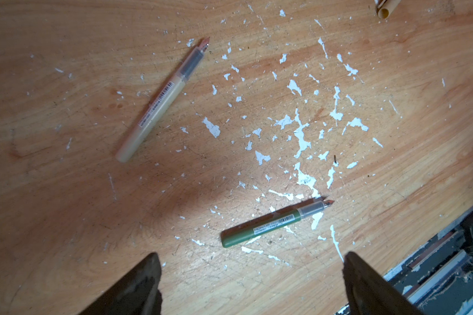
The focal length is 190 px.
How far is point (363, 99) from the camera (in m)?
0.23
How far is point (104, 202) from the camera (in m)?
0.15
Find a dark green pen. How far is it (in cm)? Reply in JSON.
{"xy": [297, 214], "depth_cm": 18.8}
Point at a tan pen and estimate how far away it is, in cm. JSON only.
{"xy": [175, 85], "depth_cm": 15.9}
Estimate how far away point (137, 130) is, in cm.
15.1
